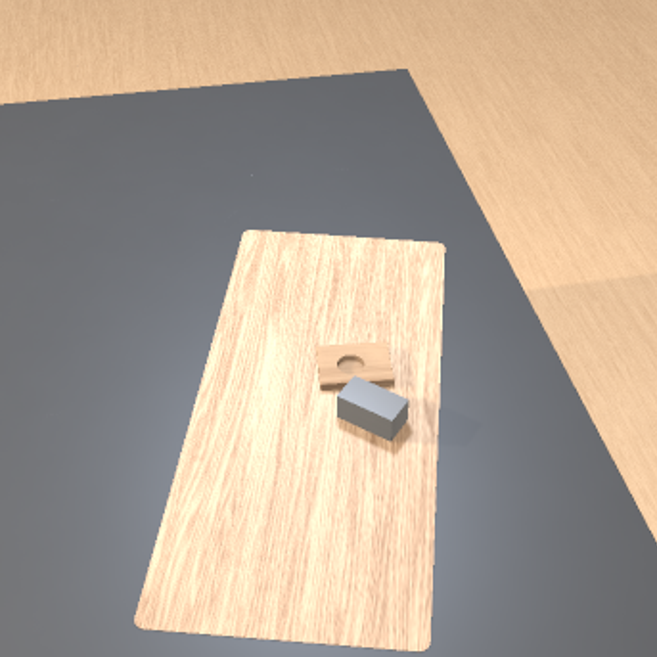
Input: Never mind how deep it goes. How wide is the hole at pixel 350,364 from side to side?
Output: about 28 mm
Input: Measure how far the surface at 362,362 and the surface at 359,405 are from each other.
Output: about 86 mm
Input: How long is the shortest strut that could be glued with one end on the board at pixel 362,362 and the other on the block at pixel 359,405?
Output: about 11 mm
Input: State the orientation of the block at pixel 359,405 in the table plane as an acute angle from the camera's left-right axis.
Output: about 33 deg
